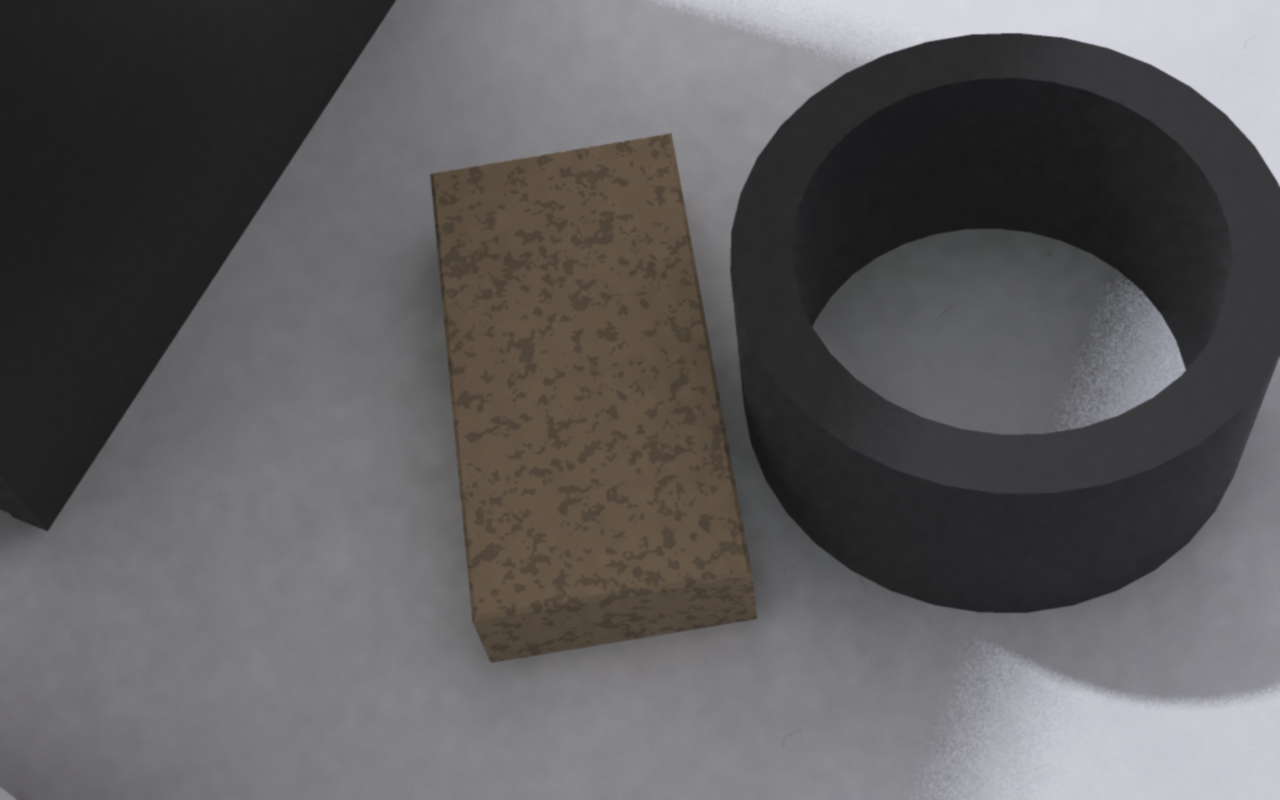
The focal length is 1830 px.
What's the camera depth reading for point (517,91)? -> It's 413 mm away.
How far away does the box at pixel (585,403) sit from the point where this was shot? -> Maybe 346 mm.
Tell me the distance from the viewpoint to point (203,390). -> Point (203,390) sits about 381 mm away.
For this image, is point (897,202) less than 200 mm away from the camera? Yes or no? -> No
